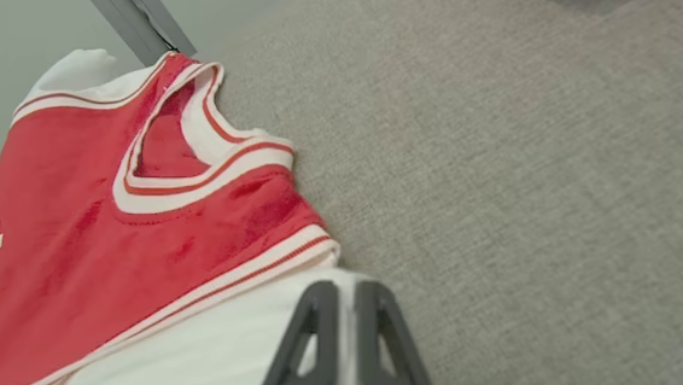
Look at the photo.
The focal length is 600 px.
**Question:** From the camera's point of view, is pixel (177,276) or pixel (666,270) farther away?
**Answer:** Pixel (177,276) sits farther back.

**Question:** How far does the camera sit from pixel (489,59)?
**Answer:** About 231 millimeters.

**Question:** Find the depth of pixel (550,184).
**Answer:** Around 173 millimeters.

**Question:** Looking at this photo, is pixel (52,23) farther from the camera than pixel (439,216)?
**Answer:** Yes.

**Question:** Depth to pixel (95,9), please.
**Answer:** That's 710 millimeters.

